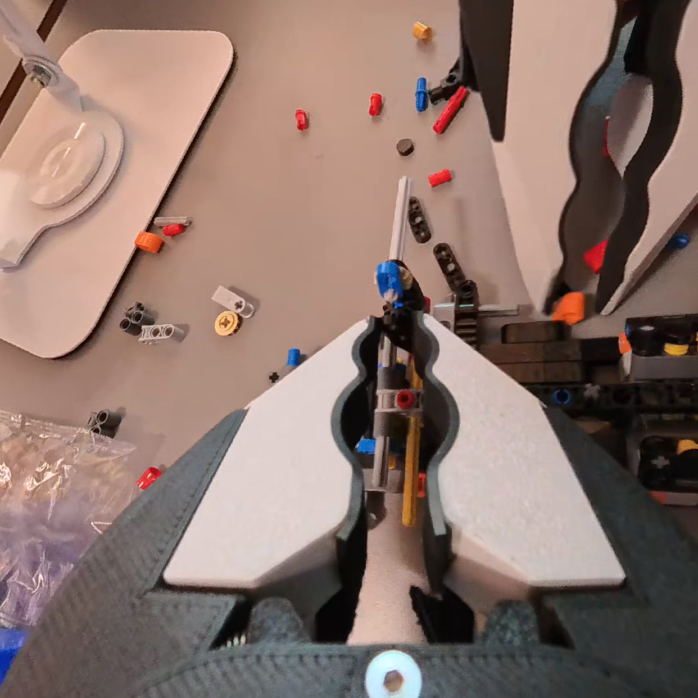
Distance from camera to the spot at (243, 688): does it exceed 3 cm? Yes
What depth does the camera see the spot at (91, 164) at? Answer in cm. The camera is 29.8 cm from the spot at (91, 164).
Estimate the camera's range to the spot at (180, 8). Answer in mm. 339 mm or so.
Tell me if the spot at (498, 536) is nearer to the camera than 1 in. No
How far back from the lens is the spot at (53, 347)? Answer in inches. I'd estimate 10.7 in.
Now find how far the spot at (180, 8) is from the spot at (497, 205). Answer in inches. I'd say 11.3 in.
